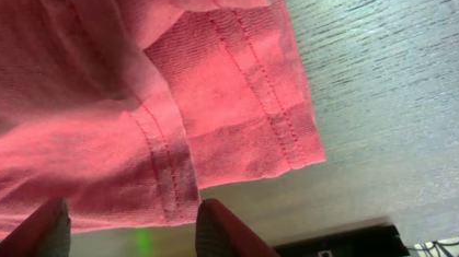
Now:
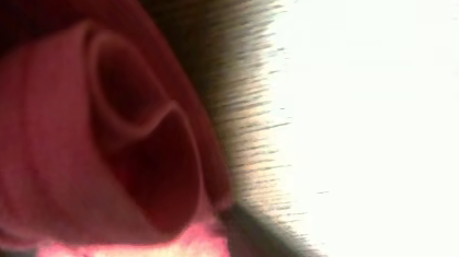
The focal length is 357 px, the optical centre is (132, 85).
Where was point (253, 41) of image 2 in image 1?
out of view
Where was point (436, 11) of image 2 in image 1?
out of view
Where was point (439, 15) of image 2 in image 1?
out of view
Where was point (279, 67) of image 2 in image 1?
out of view
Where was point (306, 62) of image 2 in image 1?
out of view
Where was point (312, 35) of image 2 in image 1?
out of view
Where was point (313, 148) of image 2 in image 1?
out of view
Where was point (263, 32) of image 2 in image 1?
out of view
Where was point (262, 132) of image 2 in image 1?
out of view
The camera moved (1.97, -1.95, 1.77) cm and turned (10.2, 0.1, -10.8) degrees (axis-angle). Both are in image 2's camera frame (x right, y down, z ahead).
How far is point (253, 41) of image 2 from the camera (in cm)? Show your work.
Same point in image 1: out of view, so can't triangulate
Depth by eye ≈ 6.5 cm
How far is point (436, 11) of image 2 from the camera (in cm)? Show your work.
Same point in image 1: out of view, so can't triangulate
Depth by eye ≈ 5.9 cm
